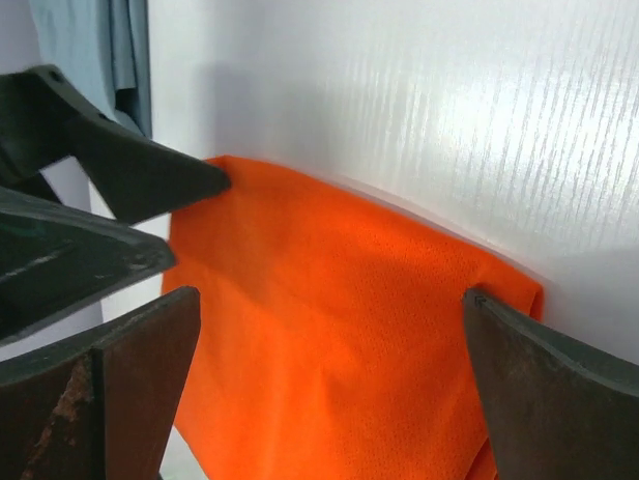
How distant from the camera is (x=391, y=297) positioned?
16.9 centimetres

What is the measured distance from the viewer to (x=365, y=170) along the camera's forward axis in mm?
185

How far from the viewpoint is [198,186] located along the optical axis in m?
0.268

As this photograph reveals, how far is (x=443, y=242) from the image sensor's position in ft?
0.505

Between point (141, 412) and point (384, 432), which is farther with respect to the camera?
point (384, 432)

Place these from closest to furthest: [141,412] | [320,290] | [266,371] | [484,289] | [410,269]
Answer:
[141,412]
[484,289]
[410,269]
[320,290]
[266,371]

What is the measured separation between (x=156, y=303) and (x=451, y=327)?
0.310ft

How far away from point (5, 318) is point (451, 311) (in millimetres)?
172

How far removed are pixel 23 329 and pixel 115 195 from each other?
0.356 ft

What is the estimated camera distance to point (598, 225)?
0.115m

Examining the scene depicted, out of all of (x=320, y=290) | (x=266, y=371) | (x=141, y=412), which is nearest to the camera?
(x=141, y=412)

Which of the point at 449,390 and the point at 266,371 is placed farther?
the point at 266,371

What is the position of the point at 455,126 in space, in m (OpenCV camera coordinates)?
(0.045, -0.038, 0.147)

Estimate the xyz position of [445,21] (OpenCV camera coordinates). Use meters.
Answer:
(0.041, -0.071, 0.144)

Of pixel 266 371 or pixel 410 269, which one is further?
pixel 266 371

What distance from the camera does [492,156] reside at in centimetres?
13.8

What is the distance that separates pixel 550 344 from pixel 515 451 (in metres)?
0.029

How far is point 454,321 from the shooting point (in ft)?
0.496

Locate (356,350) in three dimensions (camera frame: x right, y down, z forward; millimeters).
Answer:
(16, 45, 184)

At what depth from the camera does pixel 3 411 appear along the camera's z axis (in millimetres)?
67

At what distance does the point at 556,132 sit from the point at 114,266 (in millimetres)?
165

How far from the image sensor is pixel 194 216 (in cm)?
28.7

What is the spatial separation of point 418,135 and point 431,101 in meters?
0.013
